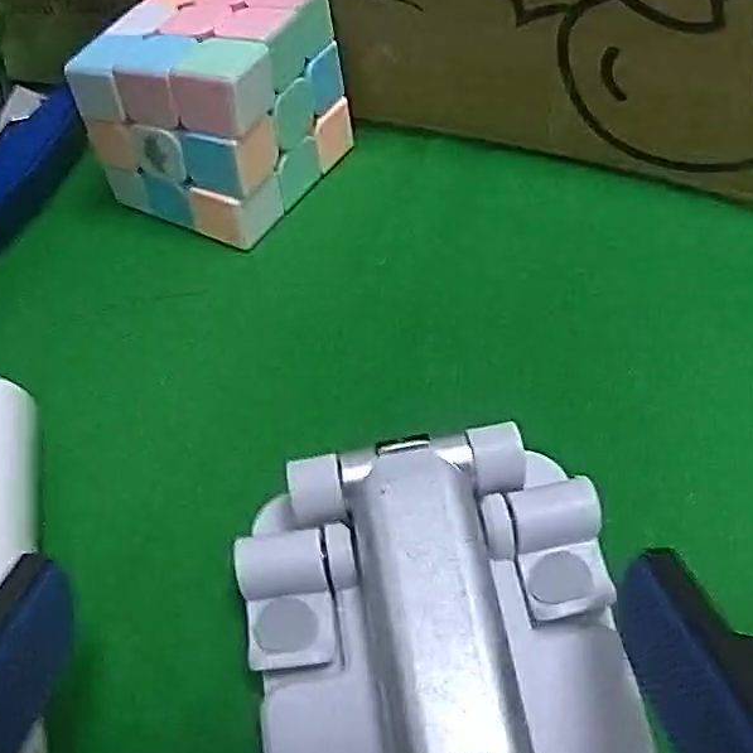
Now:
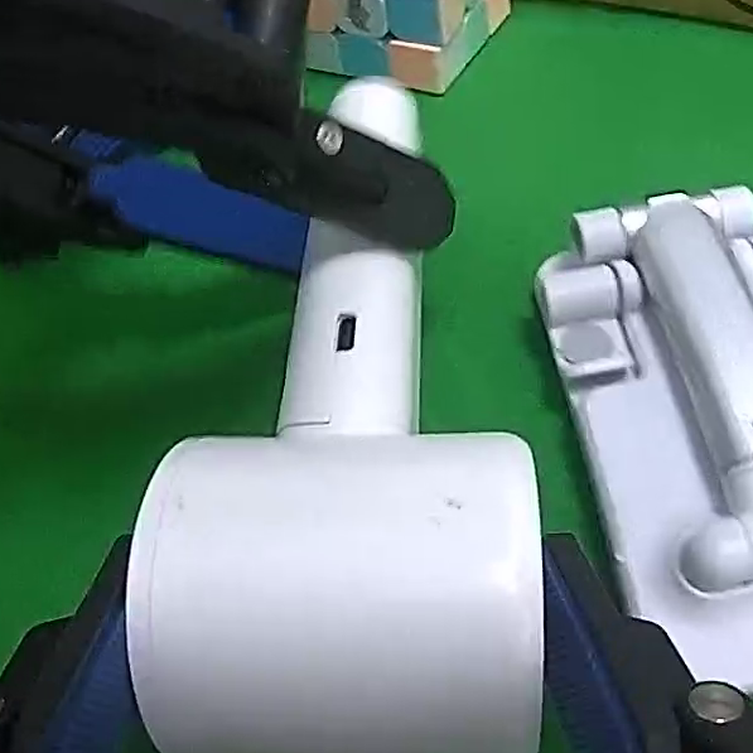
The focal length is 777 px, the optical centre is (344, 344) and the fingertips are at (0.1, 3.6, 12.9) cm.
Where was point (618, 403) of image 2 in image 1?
[306, 707]
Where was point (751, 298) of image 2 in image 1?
[491, 583]
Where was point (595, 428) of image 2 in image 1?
[275, 736]
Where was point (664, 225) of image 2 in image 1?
[386, 490]
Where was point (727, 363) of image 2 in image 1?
[429, 688]
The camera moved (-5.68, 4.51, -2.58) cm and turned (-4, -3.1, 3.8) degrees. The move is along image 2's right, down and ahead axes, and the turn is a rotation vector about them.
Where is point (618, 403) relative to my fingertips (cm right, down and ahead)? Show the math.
In image 1: (306, 707)
Lens distortion: large, but it mostly cancels out here
Corrected for the turn = (306, 707) rotated by (4, 3.1, -3.8) degrees = (370, 643)
Disparity in x = 370 - 618 = -248 px
Pixels from centre = 370 - 344 = 26 px
Depth = (focal length * move right - pixels from centre * move ahead) / disparity = (777 * (-5.68) - 26 * (-2.58)) / (-248) = (-4413.36 - (-67.08)) / (-248) = -4346.28 / (-248) = 17.5 cm
Right of the camera: about 6.5 cm
Down from the camera: about 1.4 cm
Offset = (right, down, depth) - fingertips = (6.5, 1.4, 17.5) - (0.1, 3.6, 12.9) = (6.4, -2.2, 4.6) cm
Between the fingers? no
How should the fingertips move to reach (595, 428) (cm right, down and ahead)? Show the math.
In image 1: (275, 736)
Lens distortion: large, but it mostly cancels out here
Corrected for the turn = (275, 736) rotated by (4, 3.1, -3.8) degrees = (342, 672)
Disparity in x = 342 - 595 = -253 px
Pixels from centre = 342 - 344 = -2 px
Depth = (focal length * move right - pixels from centre * move ahead) / disparity = (777 * (-5.68) - (-2) * (-2.58)) / (-253) = (-4413.36 - 5.16) / (-253) = -4418.52 / (-253) = 17.5 cm
Right of the camera: about 5.9 cm
Down from the camera: about 2.0 cm
Offset = (right, down, depth) - fingertips = (5.9, 2.0, 17.5) - (0.1, 3.6, 12.9) = (5.8, -1.6, 4.6) cm
Between the fingers? no
